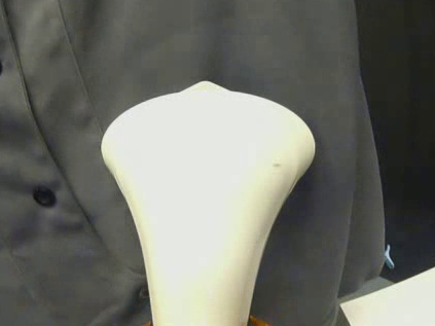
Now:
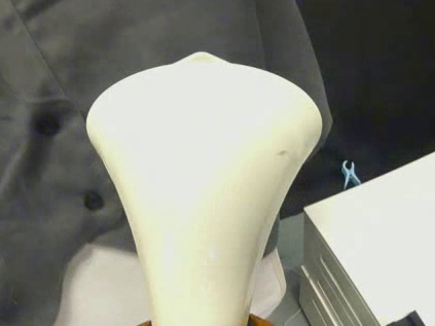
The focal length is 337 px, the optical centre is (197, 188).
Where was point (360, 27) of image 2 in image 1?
[415, 116]
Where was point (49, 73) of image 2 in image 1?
hidden
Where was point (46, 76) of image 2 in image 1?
hidden
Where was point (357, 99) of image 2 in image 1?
[403, 186]
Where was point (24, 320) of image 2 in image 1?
out of view
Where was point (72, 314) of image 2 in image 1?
out of view
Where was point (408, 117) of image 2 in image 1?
out of view
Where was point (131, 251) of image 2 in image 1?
out of view
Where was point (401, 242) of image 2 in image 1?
out of view
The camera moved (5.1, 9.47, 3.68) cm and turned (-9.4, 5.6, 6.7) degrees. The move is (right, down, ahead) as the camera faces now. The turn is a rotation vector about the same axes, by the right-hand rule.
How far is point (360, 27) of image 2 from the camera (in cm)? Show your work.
In image 1: (415, 116)
Lens distortion: too large to triangulate
Depth by eye ≈ 82.2 cm
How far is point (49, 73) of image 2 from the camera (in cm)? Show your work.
In image 1: hidden, so can't triangulate
Depth by eye ≈ 19.5 cm
